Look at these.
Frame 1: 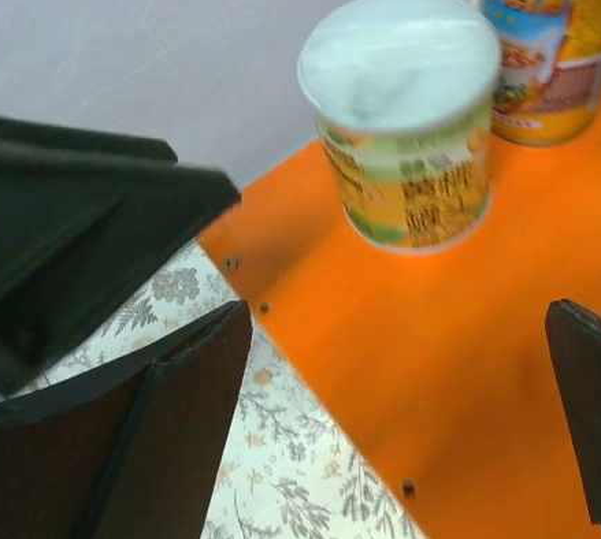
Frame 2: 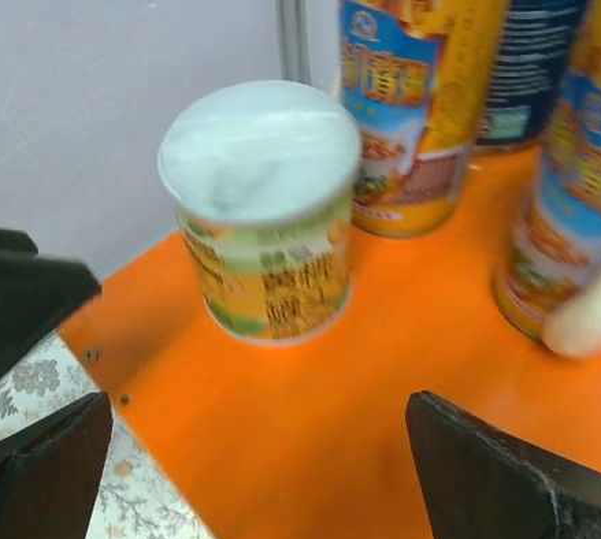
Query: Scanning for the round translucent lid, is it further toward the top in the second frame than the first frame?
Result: no
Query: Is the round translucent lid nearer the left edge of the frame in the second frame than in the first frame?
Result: yes
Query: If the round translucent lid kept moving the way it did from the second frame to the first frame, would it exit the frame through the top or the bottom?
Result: the top
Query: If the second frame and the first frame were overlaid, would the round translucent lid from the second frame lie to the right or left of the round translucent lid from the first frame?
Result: left
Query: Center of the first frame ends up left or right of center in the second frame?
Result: left
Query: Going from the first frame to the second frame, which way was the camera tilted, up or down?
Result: up
